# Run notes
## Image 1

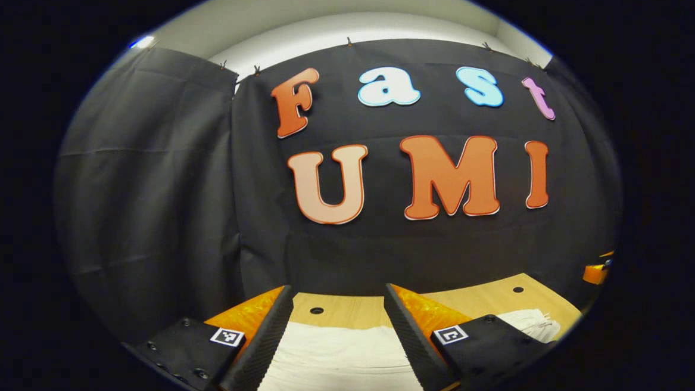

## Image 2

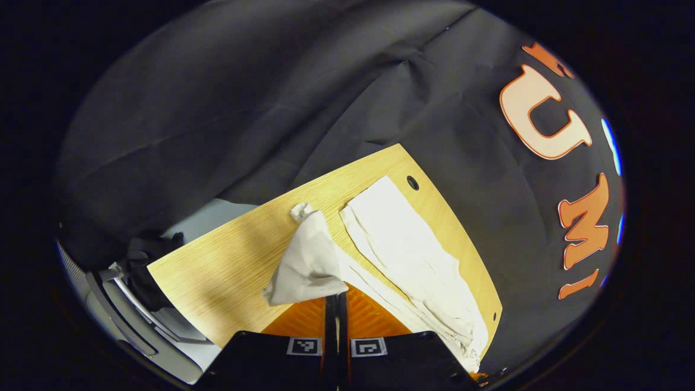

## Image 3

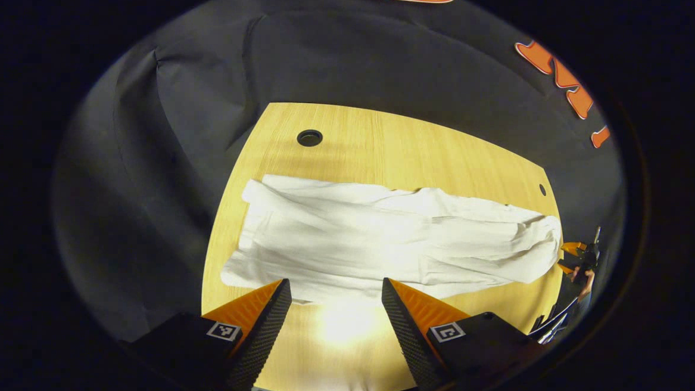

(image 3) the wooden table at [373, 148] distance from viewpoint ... 40cm.
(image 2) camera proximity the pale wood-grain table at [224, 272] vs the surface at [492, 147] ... The pale wood-grain table at [224, 272].
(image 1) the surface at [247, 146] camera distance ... 69cm.
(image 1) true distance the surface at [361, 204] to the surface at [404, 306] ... 49cm.
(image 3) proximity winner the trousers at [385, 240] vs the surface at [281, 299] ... The surface at [281, 299].
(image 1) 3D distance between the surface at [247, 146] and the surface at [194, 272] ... 60cm.
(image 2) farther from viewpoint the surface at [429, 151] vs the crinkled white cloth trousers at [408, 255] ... The surface at [429, 151].
